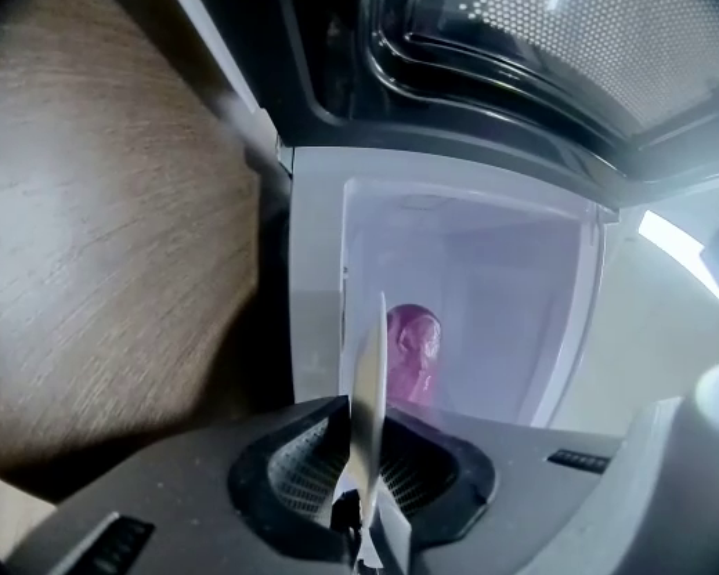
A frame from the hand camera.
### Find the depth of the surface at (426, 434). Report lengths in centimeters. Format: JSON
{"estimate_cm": 6.4}

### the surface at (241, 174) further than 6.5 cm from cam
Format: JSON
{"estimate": true}

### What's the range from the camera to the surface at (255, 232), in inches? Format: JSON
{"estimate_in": 4.3}

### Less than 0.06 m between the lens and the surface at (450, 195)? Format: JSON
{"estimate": false}

